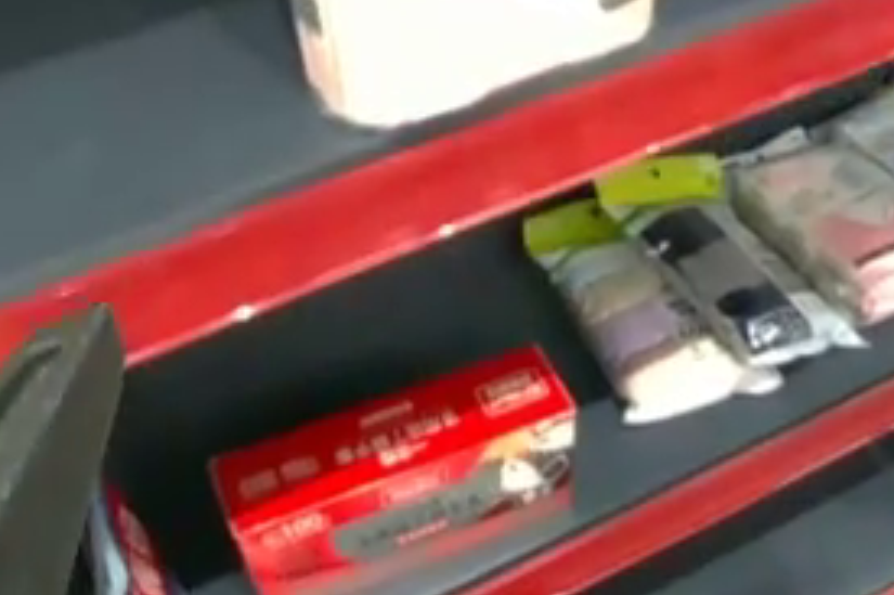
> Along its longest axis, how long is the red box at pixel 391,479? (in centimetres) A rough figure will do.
Somewhere around 23 centimeters.
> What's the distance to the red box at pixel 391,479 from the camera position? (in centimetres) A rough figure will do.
It's roughly 68 centimeters from the lens.
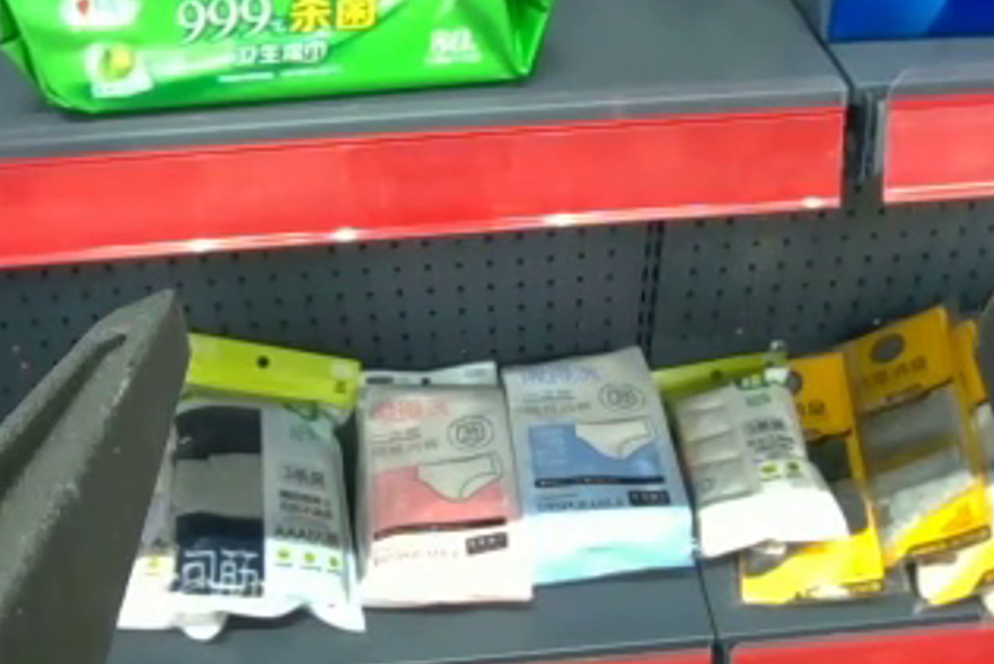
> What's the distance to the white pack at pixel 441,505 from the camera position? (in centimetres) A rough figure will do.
It's roughly 74 centimeters from the lens.
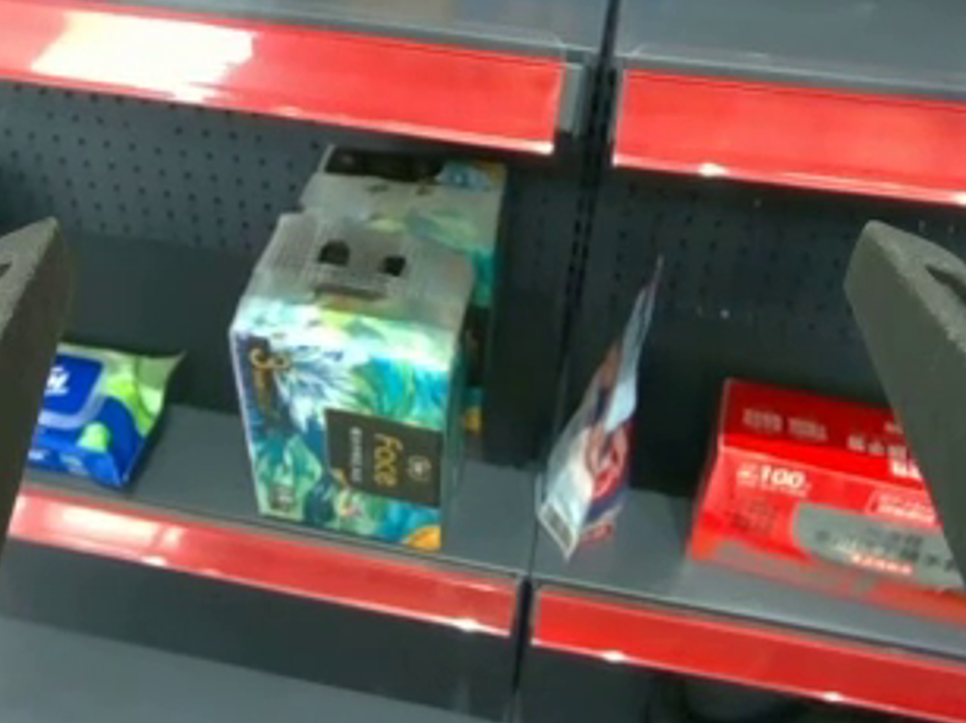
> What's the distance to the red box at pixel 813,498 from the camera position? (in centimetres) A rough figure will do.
It's roughly 65 centimeters from the lens.
